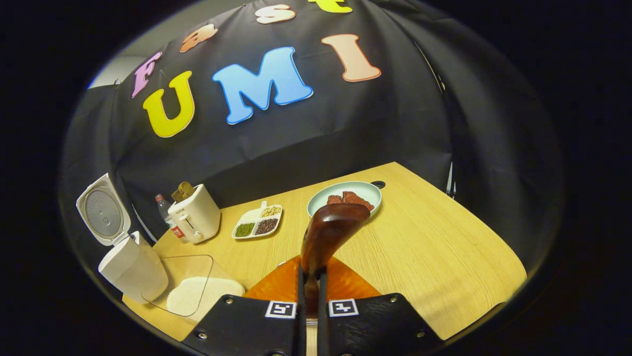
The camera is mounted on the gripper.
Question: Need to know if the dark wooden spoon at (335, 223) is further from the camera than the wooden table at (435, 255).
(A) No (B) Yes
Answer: A

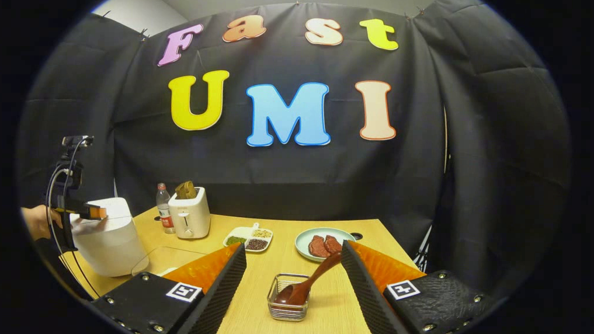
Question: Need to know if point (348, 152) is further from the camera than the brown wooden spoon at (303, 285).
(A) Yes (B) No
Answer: A

